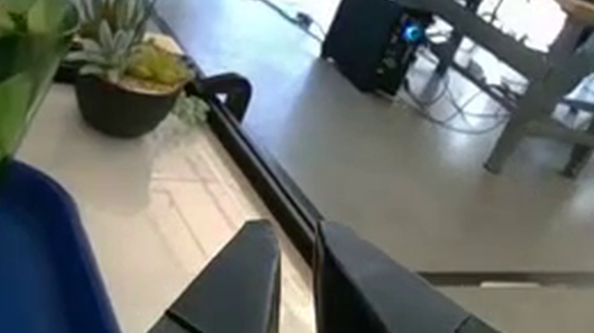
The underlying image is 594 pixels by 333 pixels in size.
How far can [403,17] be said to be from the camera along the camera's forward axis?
3.681 meters

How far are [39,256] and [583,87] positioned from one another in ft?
12.212

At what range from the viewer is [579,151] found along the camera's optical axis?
3.971 m

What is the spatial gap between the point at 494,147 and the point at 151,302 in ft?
10.615

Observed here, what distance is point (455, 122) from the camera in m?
3.866

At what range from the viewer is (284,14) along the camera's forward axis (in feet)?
14.071

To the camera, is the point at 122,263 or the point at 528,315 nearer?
the point at 122,263

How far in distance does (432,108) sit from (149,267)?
348.5cm

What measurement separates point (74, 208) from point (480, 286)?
7.162 ft

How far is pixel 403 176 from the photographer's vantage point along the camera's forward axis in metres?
3.043

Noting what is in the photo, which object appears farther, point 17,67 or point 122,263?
point 122,263

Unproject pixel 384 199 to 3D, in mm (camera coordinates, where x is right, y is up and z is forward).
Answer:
(318, -120, 2798)

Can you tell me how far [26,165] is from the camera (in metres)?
0.534

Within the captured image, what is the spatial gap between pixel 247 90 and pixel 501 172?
286.2 cm

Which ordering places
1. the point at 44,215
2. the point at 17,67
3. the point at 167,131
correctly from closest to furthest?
the point at 17,67 < the point at 44,215 < the point at 167,131

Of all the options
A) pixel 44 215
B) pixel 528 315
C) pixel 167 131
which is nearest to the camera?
pixel 44 215

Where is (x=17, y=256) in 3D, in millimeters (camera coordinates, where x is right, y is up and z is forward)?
(-186, -60, 482)

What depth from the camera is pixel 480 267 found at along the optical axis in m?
2.642

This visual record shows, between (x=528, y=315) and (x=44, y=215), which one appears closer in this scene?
(x=44, y=215)

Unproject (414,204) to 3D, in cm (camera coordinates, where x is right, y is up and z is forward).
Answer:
(43.8, -14.0, 287.5)

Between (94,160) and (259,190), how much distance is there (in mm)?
153

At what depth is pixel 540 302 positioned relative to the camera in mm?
2595

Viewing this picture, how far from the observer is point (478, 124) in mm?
3956
